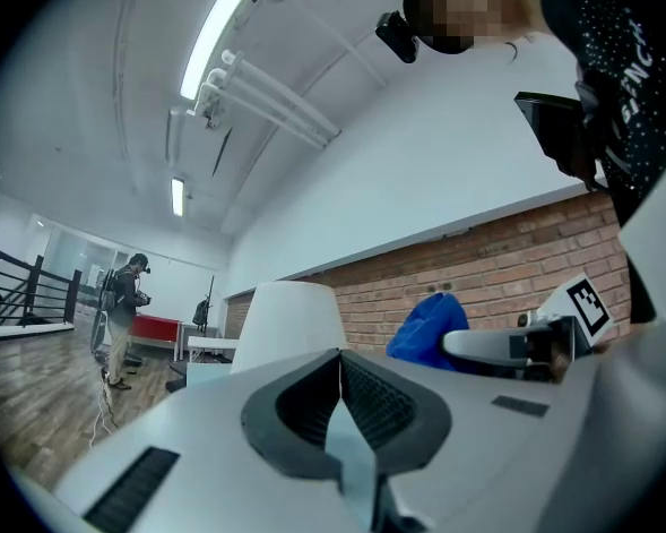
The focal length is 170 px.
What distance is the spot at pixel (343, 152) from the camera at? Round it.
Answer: It's 1.3 m away.
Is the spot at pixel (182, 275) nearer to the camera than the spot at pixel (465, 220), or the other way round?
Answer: The spot at pixel (465, 220).
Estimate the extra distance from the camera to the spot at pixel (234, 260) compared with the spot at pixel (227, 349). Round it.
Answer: That's about 2.1 m.
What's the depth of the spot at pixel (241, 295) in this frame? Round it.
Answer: The camera is 3.0 m from the spot at pixel (241, 295).
